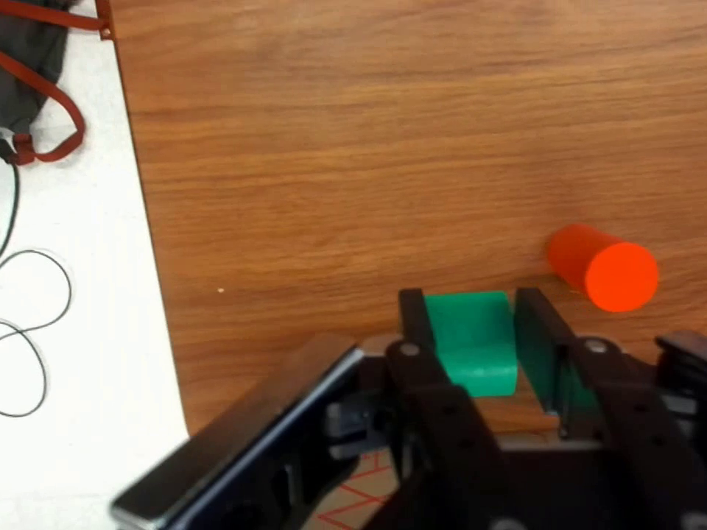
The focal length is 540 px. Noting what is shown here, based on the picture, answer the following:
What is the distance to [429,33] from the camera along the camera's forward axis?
26.4 centimetres

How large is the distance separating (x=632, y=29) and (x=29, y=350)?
1251 mm

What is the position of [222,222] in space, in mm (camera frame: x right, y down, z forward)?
(-70, -23, 294)

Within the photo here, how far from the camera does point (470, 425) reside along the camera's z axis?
9.1 cm

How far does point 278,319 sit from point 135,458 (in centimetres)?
105.8

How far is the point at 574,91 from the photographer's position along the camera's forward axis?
0.26m

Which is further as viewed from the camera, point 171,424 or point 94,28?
point 171,424

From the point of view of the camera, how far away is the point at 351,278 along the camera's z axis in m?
0.29

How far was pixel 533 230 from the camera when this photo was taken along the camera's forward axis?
27.6cm

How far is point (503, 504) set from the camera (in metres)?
0.07

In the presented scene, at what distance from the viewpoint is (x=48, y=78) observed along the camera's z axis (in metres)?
1.01

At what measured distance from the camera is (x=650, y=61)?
0.835 feet

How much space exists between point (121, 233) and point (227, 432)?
1080 millimetres

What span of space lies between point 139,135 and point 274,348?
13.4cm

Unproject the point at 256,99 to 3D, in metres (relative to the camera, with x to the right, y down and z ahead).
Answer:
(-0.049, -0.085, 0.279)

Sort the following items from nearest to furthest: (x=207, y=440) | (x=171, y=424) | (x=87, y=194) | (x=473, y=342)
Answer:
(x=207, y=440) < (x=473, y=342) < (x=87, y=194) < (x=171, y=424)

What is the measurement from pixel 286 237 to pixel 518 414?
212mm

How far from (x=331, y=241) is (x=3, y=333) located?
3.719 feet

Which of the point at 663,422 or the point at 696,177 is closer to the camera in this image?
the point at 663,422

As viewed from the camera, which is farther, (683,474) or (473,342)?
(473,342)

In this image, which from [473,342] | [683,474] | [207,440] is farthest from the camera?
[473,342]

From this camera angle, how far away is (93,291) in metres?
1.12

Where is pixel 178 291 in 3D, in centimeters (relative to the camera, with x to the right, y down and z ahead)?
(-9.6, 1.4, 30.5)
